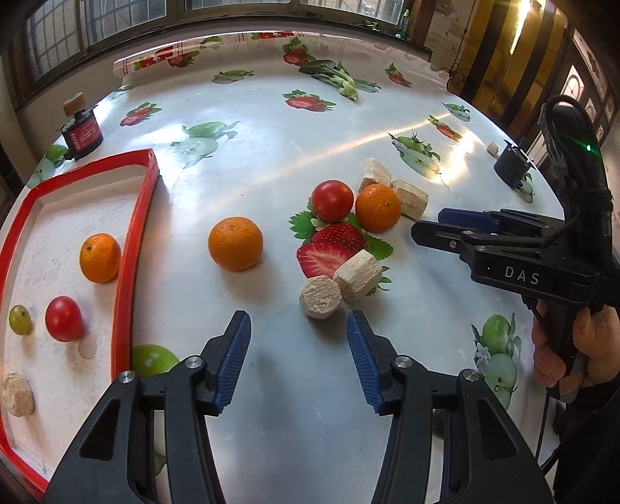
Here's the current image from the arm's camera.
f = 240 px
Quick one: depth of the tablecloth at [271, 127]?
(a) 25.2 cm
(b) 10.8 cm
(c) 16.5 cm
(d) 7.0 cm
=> (a) 25.2 cm
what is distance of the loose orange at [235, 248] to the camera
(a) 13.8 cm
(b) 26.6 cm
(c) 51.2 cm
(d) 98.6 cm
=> (a) 13.8 cm
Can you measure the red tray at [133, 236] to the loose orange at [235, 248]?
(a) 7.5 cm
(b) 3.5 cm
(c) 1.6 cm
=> (a) 7.5 cm
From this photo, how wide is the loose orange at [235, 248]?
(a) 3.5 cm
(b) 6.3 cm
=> (a) 3.5 cm
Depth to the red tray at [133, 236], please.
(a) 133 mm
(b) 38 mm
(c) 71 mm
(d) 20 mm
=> (a) 133 mm
